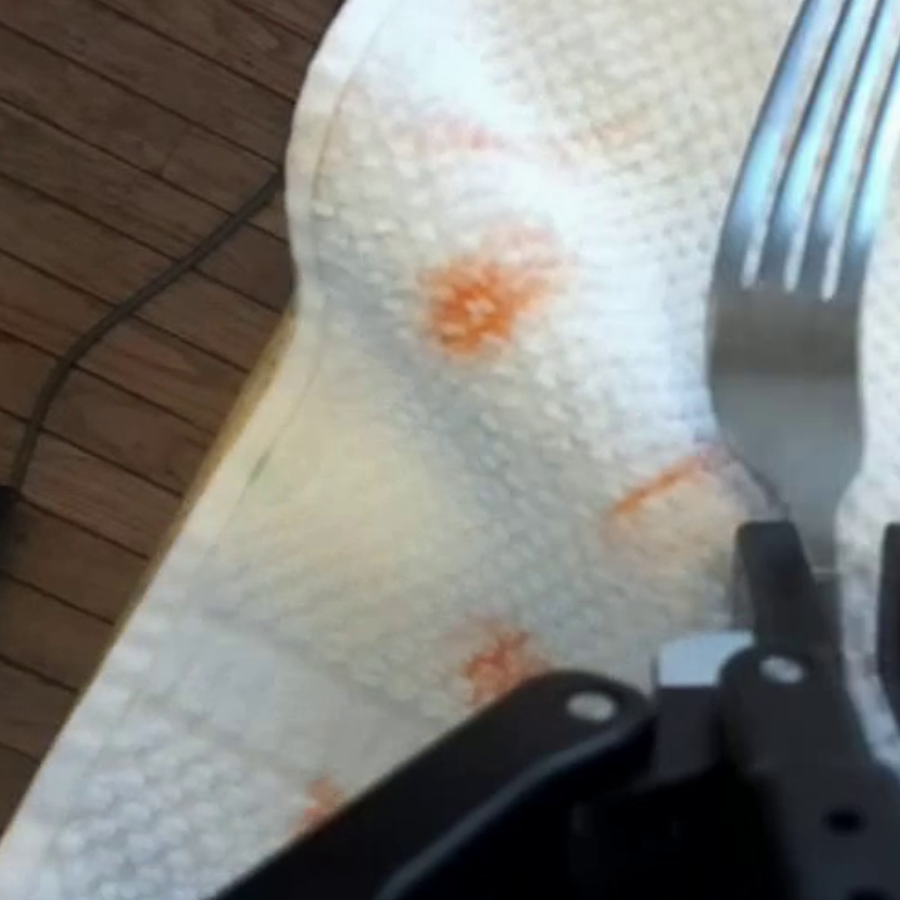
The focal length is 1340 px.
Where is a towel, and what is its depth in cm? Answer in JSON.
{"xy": [471, 554], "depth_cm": 21.3}
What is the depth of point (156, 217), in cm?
115.7
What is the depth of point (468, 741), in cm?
11.5
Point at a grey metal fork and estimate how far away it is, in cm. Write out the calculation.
Pixel: (798, 334)
Endpoints: (725, 218), (873, 243)
Apparent span = √((873 - 725)² + (243 - 218)²) = 150 px
True span ≈ 2.3 cm
Distance = focal length · true span / apparent span = 1340 · 2.3 / 150 = 20.5 cm
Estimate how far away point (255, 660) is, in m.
0.21
